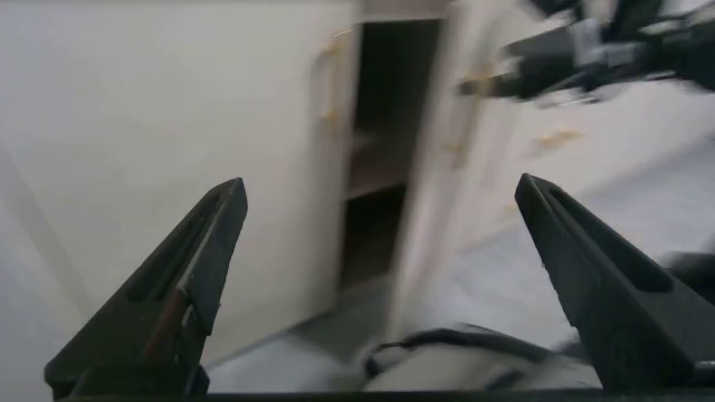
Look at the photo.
Could you estimate how much farther the spot at (461, 207) is from the camera than the spot at (571, 49) in inches? Roughly is fine. Don't use digits.
Twenty inches.

Which one's nearer, the spot at (220, 336) or the spot at (545, 42)?
The spot at (545, 42).

Quick one: the spot at (709, 51) or the spot at (387, 295), which is farther out from the camera?
The spot at (387, 295).

I want to know how far the spot at (671, 24) is from the camera. In inches, please. Roughly is fine. Don't use digits.
Fifteen inches.

Could you work out the distance between the spot at (671, 24) and the spot at (709, 51) in inches? Roughly is fine. Don't use digits.
Two inches.

Could you work out the distance between the spot at (545, 42) and the spot at (387, 295) in inches? Roughly is fine. Don't use digits.
Twenty-nine inches.

